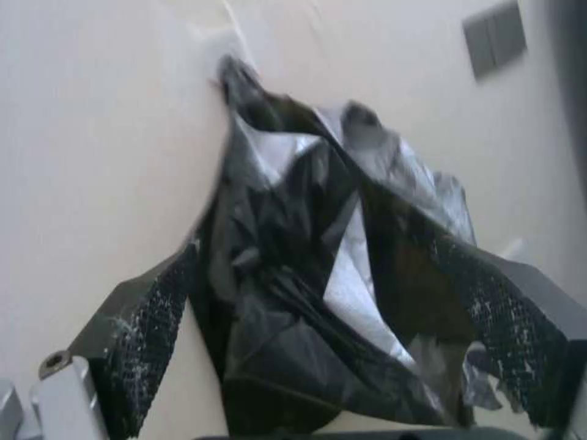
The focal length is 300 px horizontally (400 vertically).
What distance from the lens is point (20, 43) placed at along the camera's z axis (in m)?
0.260

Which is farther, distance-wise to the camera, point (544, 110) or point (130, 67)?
point (544, 110)

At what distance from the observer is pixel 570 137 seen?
0.534 m

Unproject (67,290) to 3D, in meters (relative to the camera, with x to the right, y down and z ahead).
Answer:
(-0.213, 0.047, 0.278)

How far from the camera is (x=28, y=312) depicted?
267 millimetres

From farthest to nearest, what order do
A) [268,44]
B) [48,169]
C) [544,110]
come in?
[544,110]
[268,44]
[48,169]

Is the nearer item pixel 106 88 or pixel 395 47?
pixel 106 88

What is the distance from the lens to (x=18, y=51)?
0.260 metres

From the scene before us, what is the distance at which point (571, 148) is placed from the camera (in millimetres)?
533

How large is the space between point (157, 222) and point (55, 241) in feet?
0.287

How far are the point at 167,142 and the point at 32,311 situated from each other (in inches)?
6.60

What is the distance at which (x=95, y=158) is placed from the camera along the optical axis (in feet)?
0.925

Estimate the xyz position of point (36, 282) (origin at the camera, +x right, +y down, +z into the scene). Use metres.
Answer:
(-0.235, 0.040, 0.269)

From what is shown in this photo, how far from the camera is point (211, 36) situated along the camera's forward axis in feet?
1.050

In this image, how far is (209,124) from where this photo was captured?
330 millimetres

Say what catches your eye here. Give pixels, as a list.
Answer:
- bag (317, 293)

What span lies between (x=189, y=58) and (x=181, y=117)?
4.7 centimetres

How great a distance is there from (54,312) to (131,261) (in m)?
0.072
